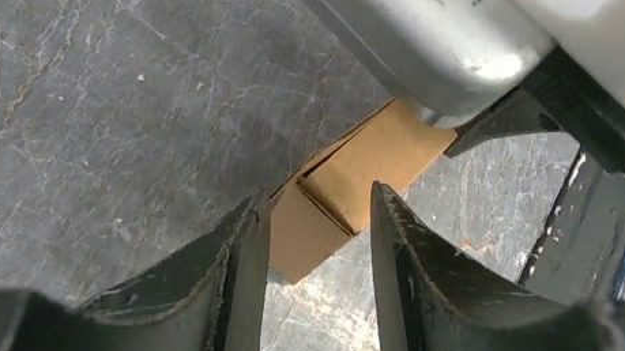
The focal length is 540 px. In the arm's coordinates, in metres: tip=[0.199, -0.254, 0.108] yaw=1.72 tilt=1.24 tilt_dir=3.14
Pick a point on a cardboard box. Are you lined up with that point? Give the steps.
Cardboard box: pixel (323, 204)
Spot straight below the gripper: (234, 244)
Gap right in the picture ≈ 0.009 m
Gap up in the picture ≈ 0.003 m
Picture right, in the arm's axes = (cos(yaw), sin(yaw)) = (cos(1.72), sin(1.72)) = (-0.149, 0.989)
Picture up, in the arm's axes = (-sin(yaw), cos(yaw)) = (-0.989, -0.149)
Move = gap right * picture right + gap up * picture up = 0.009 * (-0.149, 0.989) + 0.003 * (-0.989, -0.149) = (-0.004, 0.008) m
Goal = tip + move = (0.199, -0.254) + (-0.004, 0.008) = (0.195, -0.246) m
Length of the move = sqrt((-0.004)^2 + 0.008^2) = 0.009 m
Lined up (within 0.02 m)? 0.009 < 0.02, so yes
